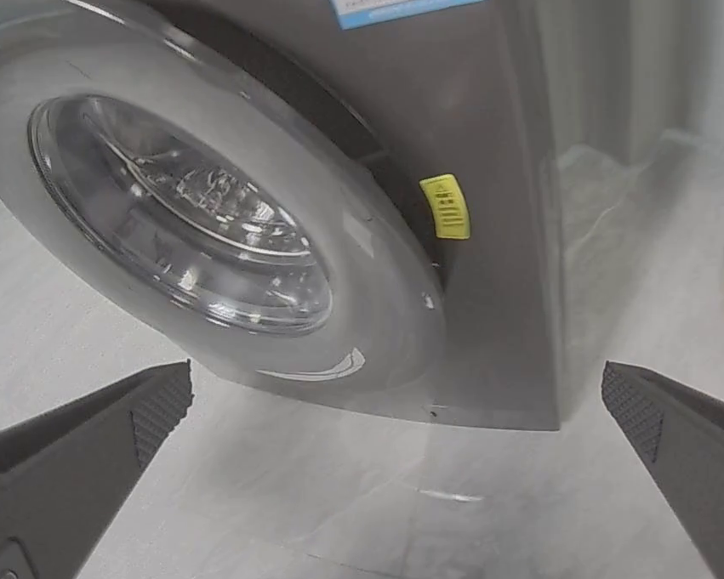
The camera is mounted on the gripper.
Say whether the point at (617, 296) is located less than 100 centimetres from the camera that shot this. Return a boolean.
true
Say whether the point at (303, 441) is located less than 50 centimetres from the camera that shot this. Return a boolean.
false
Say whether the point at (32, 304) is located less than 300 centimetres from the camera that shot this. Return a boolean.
true
